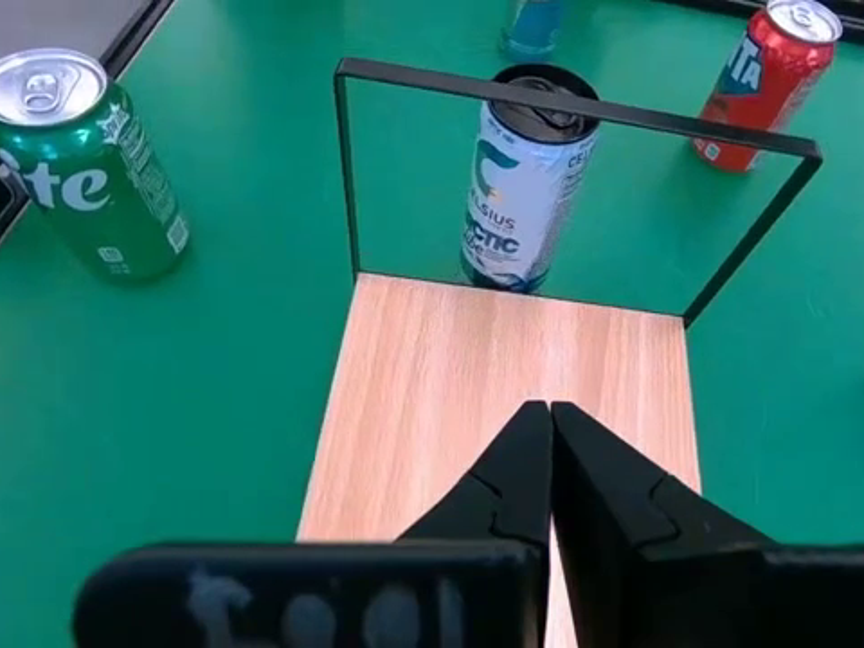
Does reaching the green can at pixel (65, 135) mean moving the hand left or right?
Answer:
left
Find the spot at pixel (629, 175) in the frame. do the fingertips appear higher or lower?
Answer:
lower
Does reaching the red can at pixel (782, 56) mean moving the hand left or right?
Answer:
right
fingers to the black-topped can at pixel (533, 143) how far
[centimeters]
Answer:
17.4cm
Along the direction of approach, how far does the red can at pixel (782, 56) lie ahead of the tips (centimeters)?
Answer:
35.9cm
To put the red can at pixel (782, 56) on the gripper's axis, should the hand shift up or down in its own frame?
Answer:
up
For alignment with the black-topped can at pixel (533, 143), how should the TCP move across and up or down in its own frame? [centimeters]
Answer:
right by 0.6cm; up by 4.1cm
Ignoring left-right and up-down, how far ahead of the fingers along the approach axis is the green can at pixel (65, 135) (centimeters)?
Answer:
18.5cm
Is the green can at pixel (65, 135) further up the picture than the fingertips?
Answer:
yes
